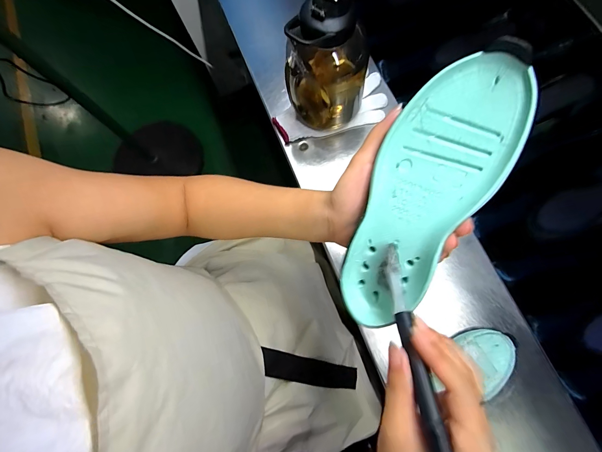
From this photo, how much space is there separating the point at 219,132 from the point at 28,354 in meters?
1.420

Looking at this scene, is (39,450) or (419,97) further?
(419,97)

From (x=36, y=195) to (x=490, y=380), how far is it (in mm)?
560

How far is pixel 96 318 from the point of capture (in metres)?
0.157

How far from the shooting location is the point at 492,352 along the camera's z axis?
17.35 inches

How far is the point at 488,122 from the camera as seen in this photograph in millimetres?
210

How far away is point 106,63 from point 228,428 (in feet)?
5.445

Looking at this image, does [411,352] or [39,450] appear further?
[411,352]

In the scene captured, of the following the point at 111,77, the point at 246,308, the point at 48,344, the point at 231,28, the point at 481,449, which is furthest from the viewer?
the point at 111,77

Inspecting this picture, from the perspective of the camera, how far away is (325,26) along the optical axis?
39.9cm

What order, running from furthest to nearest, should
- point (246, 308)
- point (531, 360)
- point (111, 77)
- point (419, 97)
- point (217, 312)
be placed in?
point (111, 77) → point (531, 360) → point (246, 308) → point (217, 312) → point (419, 97)

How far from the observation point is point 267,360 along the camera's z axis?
0.366 metres

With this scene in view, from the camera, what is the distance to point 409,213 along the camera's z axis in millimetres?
244

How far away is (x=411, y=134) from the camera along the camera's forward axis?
9.17 inches

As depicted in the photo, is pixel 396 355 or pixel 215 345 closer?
pixel 396 355

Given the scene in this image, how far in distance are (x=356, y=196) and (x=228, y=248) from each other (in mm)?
330

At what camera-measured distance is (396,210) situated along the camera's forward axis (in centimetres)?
24.7

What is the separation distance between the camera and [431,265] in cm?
23.2

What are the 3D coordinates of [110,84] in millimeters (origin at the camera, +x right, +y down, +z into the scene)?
(-886, -659, 1402)

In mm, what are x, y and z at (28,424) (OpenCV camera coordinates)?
(-110, 80, 121)

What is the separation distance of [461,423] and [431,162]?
0.174 meters

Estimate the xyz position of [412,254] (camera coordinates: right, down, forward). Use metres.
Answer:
(0.092, 0.023, 0.248)

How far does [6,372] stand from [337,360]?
0.400m
